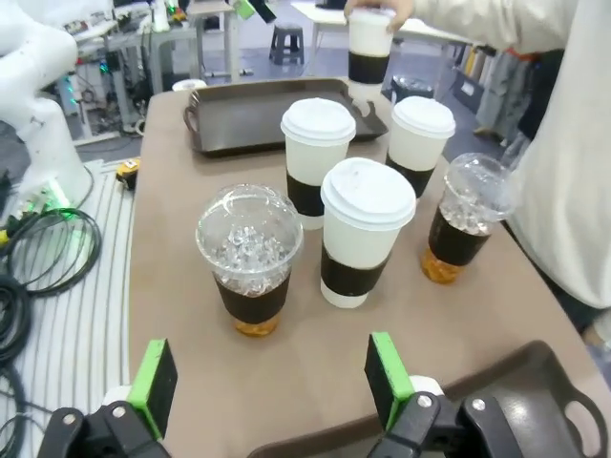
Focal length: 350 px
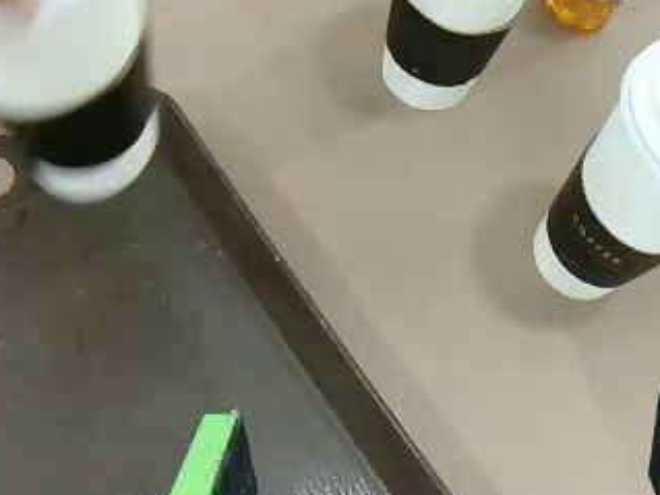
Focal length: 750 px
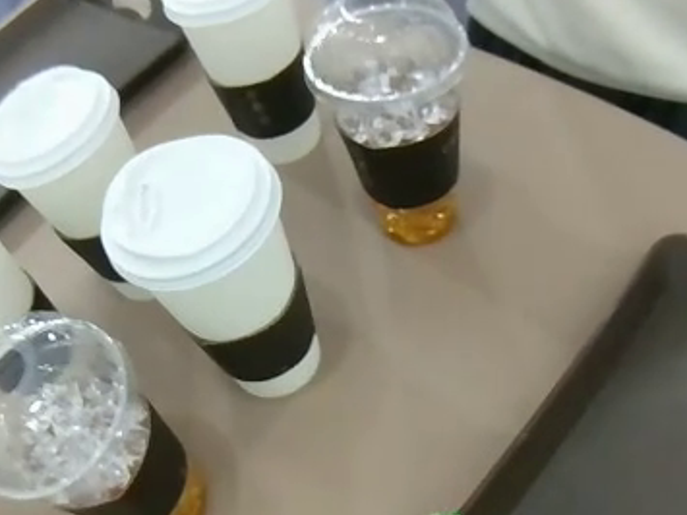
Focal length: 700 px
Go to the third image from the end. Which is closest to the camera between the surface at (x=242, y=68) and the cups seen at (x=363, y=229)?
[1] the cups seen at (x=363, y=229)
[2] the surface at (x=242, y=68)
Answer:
[1]
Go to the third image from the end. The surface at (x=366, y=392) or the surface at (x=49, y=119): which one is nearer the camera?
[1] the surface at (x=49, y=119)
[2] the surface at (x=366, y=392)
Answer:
[2]
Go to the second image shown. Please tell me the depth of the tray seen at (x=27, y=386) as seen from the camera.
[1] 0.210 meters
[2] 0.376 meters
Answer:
[2]
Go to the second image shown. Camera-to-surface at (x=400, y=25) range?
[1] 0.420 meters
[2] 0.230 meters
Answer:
[1]
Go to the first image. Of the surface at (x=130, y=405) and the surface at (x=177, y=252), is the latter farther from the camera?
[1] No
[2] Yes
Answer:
[2]
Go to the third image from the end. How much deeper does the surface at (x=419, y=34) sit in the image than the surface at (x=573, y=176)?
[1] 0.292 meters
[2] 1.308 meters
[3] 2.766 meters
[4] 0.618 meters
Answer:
[2]
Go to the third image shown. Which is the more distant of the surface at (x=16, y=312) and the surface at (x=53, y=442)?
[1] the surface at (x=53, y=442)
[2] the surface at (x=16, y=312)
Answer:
[2]
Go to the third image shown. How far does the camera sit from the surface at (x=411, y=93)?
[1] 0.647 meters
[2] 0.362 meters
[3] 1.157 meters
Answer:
[2]
